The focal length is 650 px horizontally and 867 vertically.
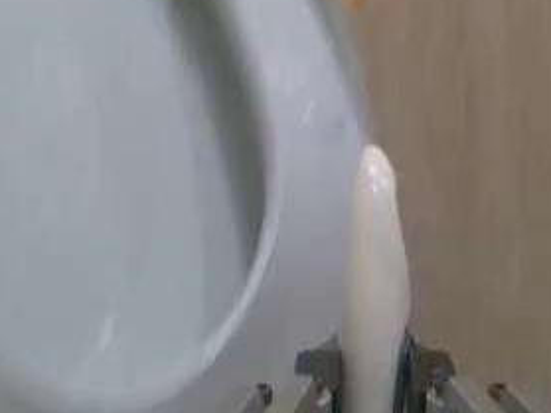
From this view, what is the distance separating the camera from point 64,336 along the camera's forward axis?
358 mm

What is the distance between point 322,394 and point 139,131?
0.872ft

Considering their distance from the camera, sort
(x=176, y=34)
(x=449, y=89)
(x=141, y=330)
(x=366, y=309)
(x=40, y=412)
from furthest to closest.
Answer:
(x=449, y=89) → (x=176, y=34) → (x=141, y=330) → (x=40, y=412) → (x=366, y=309)

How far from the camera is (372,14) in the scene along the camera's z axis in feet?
2.722

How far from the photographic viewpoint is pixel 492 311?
0.682m

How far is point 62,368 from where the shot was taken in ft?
1.168

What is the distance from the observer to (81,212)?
0.374m

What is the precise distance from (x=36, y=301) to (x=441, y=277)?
1.643 feet

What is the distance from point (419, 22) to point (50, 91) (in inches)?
19.98

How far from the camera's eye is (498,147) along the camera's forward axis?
67.6cm

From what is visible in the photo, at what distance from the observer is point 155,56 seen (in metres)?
0.427

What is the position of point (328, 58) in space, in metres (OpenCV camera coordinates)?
(0.037, -0.078, 0.433)

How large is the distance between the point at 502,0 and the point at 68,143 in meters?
0.497

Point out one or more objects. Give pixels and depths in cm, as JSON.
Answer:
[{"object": "white handle", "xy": [376, 249], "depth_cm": 19.1}]

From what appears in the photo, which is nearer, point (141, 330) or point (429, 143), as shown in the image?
point (141, 330)

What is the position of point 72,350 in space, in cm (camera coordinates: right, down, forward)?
(-10.9, 5.8, 36.1)

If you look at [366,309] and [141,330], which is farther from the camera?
[141,330]

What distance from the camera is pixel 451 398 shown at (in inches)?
6.20
